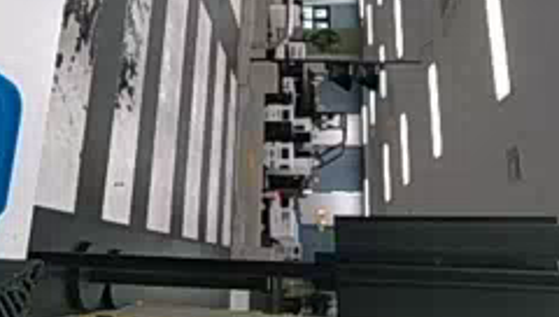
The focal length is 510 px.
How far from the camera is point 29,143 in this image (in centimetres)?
60.7

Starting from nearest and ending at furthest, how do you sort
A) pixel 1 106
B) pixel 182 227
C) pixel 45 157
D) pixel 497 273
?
pixel 1 106
pixel 497 273
pixel 45 157
pixel 182 227

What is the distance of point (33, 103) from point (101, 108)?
6.672 feet

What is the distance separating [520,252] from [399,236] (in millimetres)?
360

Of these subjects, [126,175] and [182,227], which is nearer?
[126,175]

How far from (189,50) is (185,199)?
4.190 feet

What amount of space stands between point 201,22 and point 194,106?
83.9 cm

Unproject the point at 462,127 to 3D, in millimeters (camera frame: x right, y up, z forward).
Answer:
(1763, 320, 5131)

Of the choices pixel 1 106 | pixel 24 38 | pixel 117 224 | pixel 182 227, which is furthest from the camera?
pixel 182 227

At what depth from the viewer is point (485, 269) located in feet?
5.355

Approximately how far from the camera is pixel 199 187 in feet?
15.611

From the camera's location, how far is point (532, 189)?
3.809 meters

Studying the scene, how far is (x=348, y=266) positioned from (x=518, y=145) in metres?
2.906

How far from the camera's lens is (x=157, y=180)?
3499mm

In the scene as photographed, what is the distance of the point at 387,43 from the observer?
6.871m

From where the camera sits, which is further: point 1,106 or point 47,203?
point 47,203

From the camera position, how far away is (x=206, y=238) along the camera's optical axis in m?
5.029

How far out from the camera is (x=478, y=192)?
473.9 centimetres

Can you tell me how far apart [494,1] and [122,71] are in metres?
3.237

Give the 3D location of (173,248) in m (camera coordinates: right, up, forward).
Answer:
(-0.832, -0.692, 3.943)

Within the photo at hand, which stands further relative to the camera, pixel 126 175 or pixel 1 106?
pixel 126 175

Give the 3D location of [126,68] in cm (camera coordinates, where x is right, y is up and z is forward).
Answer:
(-89.8, 52.6, 286.2)

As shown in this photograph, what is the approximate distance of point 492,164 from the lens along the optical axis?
445.8cm
